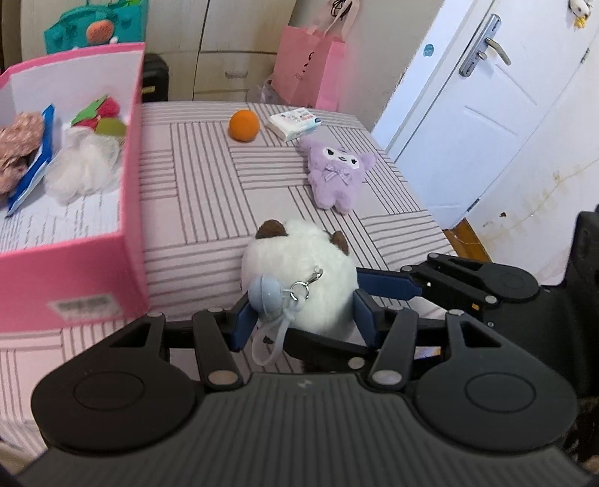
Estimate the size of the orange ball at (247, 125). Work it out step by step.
True size ≈ 4.1 cm
Edge pixels: (227, 125), (260, 125)
Apparent size = 260 - 227 = 33 px
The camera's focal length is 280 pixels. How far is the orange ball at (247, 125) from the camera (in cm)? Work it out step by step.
Depth = focal length × true size / apparent size = 280 × 4.1 / 33 = 34.8 cm
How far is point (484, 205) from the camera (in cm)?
131.7
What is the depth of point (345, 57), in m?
0.69
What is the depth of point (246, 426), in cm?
4.3
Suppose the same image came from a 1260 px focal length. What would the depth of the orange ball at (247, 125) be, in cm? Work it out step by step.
Depth = focal length × true size / apparent size = 1260 × 4.1 / 33 = 156.5 cm
